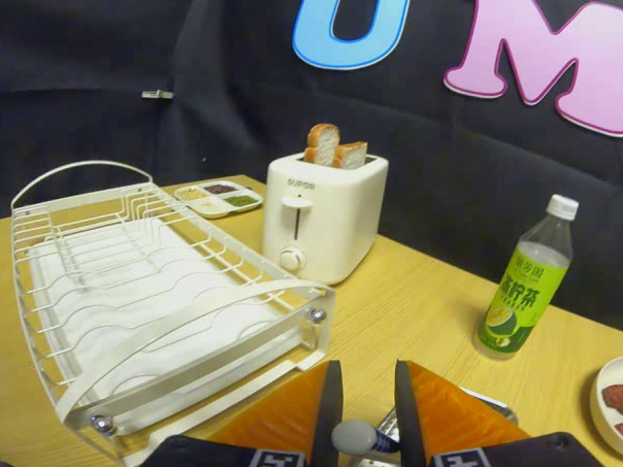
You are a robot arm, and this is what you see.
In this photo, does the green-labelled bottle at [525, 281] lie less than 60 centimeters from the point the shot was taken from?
yep

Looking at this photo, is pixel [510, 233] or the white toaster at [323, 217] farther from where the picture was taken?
pixel [510, 233]

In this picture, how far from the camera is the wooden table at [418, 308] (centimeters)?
40.3

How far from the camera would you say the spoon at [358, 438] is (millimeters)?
84

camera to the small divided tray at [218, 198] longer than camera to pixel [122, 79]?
nope

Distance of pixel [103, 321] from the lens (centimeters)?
30.9

